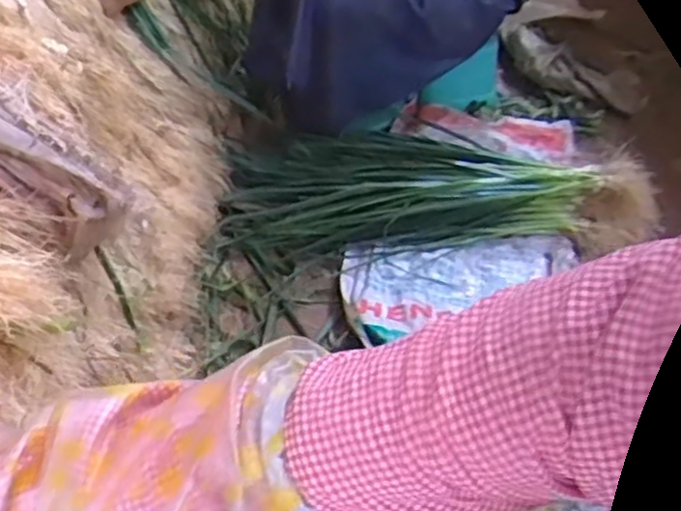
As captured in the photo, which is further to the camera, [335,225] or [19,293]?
[335,225]

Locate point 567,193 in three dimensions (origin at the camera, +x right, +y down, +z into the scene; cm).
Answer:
(45.8, -12.5, 145.5)

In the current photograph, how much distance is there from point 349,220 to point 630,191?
0.577m

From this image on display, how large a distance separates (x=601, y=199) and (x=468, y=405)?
1.263 m

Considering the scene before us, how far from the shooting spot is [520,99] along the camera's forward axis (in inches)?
73.45

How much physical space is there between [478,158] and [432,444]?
127.6cm

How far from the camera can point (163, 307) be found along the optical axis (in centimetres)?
114.1

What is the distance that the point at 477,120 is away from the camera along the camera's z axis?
171.7 cm

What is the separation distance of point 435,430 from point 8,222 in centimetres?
52.8

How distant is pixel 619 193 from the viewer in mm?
1457

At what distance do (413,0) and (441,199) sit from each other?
418mm

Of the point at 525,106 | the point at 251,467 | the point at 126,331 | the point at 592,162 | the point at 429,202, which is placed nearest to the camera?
the point at 251,467

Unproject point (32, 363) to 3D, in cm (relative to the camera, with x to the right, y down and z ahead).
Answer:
(-28.2, 9.9, 65.8)

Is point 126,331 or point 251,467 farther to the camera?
point 126,331

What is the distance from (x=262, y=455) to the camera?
13.22 inches

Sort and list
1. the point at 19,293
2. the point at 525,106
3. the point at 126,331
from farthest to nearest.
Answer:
the point at 525,106, the point at 126,331, the point at 19,293

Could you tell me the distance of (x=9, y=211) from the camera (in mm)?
682

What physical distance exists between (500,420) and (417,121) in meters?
1.439

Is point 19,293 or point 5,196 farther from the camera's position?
point 5,196

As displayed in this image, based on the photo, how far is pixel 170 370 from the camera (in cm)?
110.9

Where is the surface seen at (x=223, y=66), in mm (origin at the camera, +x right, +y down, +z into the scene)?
(-285, -462, 1755)

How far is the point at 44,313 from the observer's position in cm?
61.8

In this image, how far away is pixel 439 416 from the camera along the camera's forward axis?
0.987 feet
